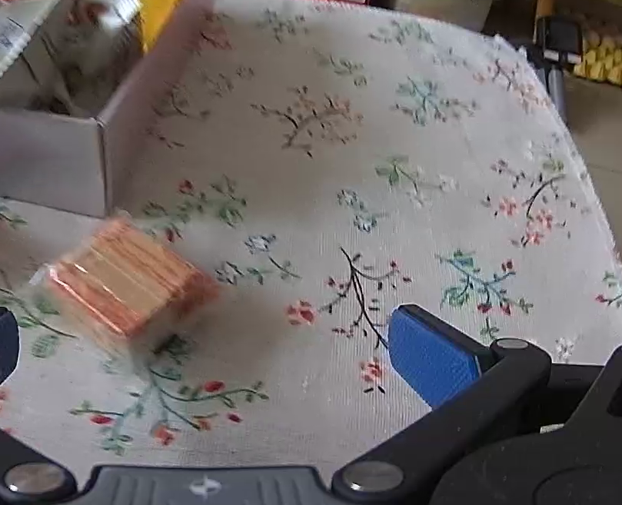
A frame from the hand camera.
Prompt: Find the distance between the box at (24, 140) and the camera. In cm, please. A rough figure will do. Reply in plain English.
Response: The box at (24, 140) has a depth from the camera of 18 cm.

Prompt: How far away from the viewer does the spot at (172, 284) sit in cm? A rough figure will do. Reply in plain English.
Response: Measured from the camera, the spot at (172, 284) is 17 cm away.

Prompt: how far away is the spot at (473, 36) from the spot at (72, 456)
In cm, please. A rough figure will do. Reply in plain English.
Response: The real-world distance between the spot at (72, 456) and the spot at (473, 36) is approximately 37 cm.

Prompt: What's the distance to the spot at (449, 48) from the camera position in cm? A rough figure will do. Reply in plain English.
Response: The range from the camera to the spot at (449, 48) is 36 cm.

